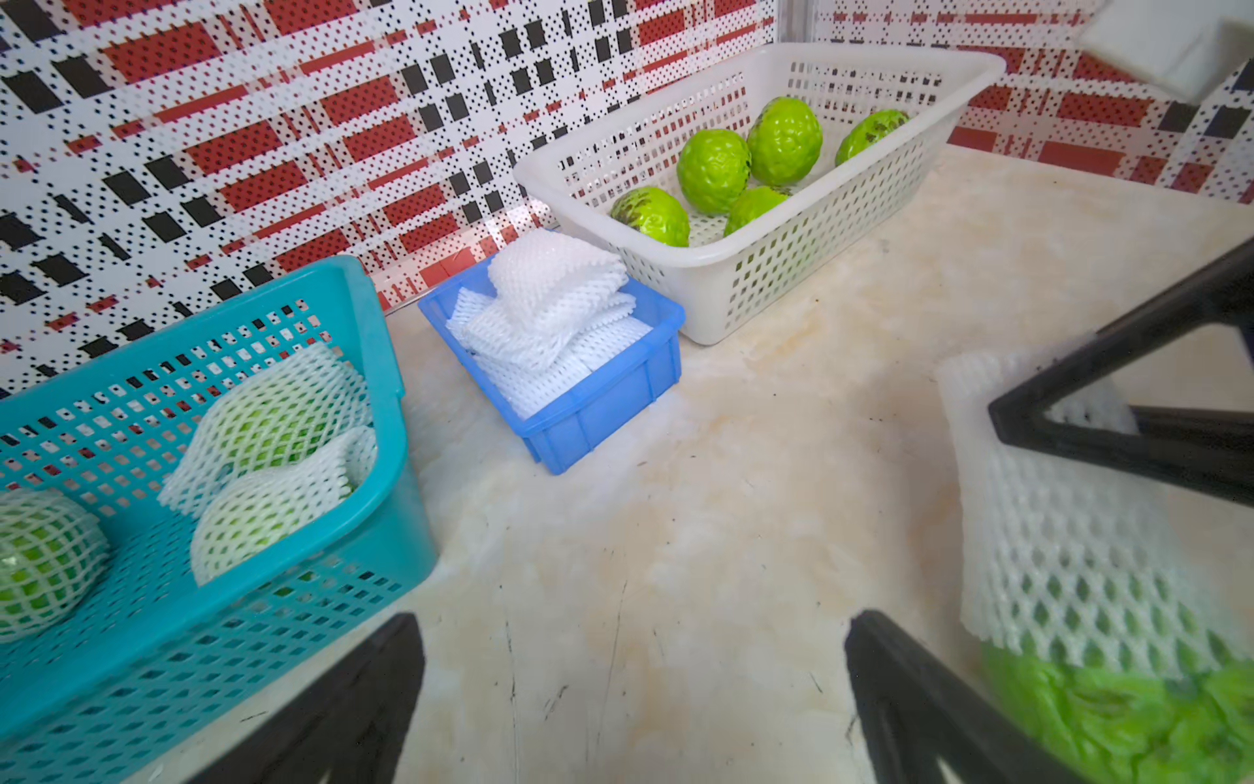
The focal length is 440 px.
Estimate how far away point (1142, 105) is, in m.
0.402
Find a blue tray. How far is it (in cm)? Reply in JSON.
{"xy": [616, 393], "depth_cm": 28.7}
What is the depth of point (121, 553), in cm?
32.9
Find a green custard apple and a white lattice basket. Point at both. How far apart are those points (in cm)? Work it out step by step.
Green custard apple: pixel (786, 134), depth ≈ 42.8 cm
White lattice basket: pixel (725, 276), depth ≈ 27.7 cm
Difference across the image ≈ 18.7 cm
Depth difference = 42.8 − 27.7 = 15.1 cm
Distance = √(difference across the image² + depth difference²) = √(18.7² + 15.1²) = 24.0 cm
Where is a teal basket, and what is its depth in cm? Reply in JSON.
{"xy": [115, 428], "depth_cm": 31.5}
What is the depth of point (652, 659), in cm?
21.5
